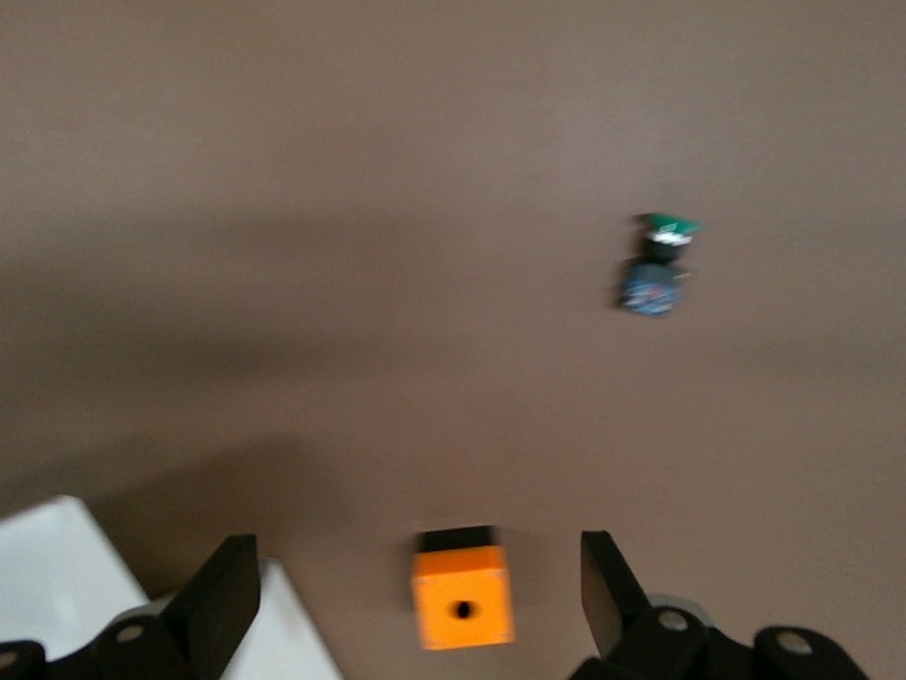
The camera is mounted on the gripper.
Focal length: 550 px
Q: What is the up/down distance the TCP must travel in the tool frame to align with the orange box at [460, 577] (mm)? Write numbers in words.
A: down one hundred seventy-one millimetres
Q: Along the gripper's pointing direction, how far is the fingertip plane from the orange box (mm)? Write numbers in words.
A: two hundred seventy-eight millimetres
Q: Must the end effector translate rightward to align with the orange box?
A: yep
